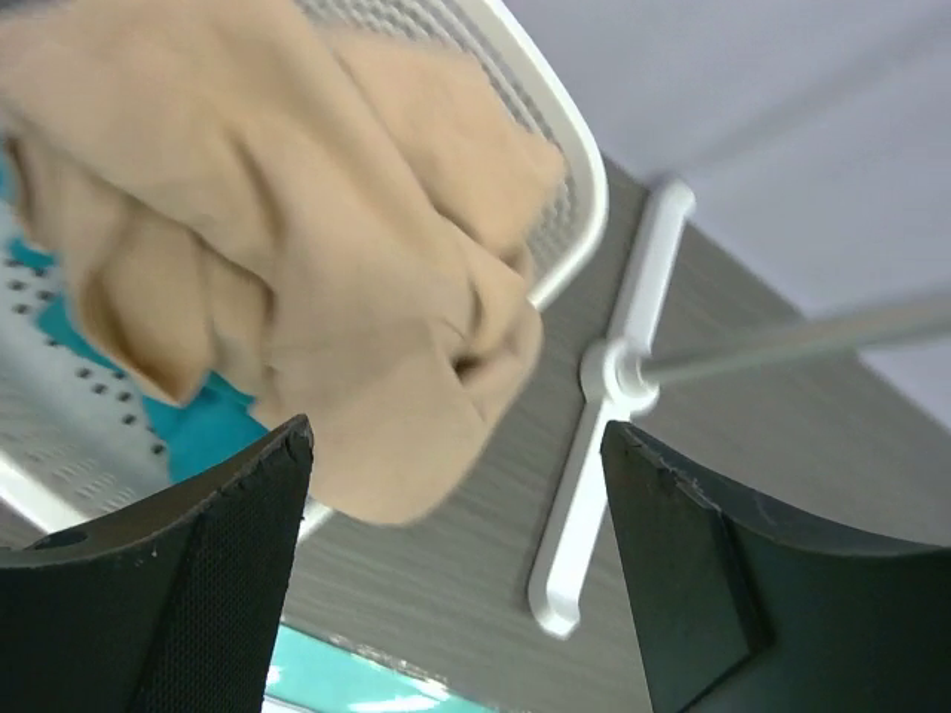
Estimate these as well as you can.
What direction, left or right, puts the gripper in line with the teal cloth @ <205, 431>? left
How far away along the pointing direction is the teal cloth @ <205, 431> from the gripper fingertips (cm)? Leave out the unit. 7.3
